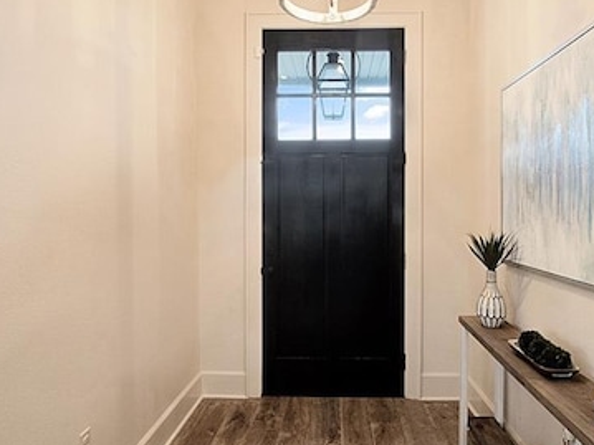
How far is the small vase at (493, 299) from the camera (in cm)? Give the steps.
Edges: (491, 270), (491, 328)
Actual size: about 29.7 cm
Size in pixels = 328 - 270 = 58 px
Focal length: about 460 px
Depth = focal length * actual size / size in pixels = 460 * 29.7 / 58 = 235.6 cm
